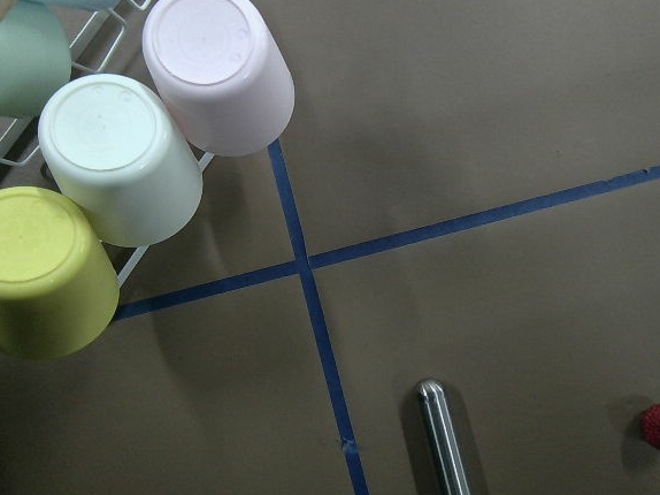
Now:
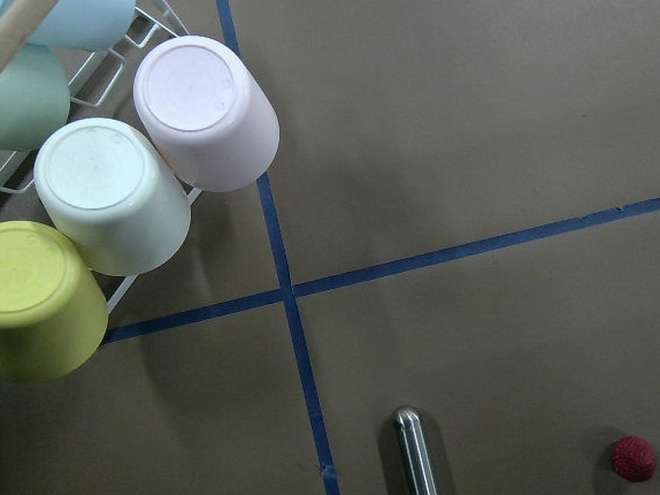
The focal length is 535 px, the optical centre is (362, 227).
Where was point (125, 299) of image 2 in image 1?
[136, 273]
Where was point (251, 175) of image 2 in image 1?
[267, 137]
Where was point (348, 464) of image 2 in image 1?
[371, 439]
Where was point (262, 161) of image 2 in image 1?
[279, 122]
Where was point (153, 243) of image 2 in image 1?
[165, 210]
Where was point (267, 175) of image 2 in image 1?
[279, 142]
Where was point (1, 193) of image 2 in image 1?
[1, 165]
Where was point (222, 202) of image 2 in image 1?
[233, 171]
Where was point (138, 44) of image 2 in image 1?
[140, 5]
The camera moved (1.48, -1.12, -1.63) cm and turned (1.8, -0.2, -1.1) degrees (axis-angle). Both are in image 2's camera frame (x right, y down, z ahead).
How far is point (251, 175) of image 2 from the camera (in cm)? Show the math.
Match in image 1: (267, 137)
Lens distortion: small
Without the rotation = (267, 137) rotated by (-1.8, 0.2, 1.1) degrees = (271, 152)
Disparity in y = 152 - 175 = -23 px
Pixels from centre = 152 - 227 = -75 px
Depth = (focal length · move down - pixels from centre · move ahead) / disparity = (535 · (-1.12) - (-75) · (-1.63)) / (-23) = (-599.2 - 122.25) / (-23) = -721.45 / (-23) = 31.4 cm
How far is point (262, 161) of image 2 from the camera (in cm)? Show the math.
Match in image 1: (279, 122)
Lens distortion: small
Without the rotation = (279, 122) rotated by (-1.8, 0.2, 1.1) degrees = (283, 138)
Disparity in y = 138 - 161 = -23 px
Pixels from centre = 138 - 227 = -89 px
Depth = (focal length · move down - pixels from centre · move ahead) / disparity = (535 · (-1.12) - (-89) · (-1.63)) / (-23) = (-599.2 - 145.07) / (-23) = -744.27 / (-23) = 32.4 cm
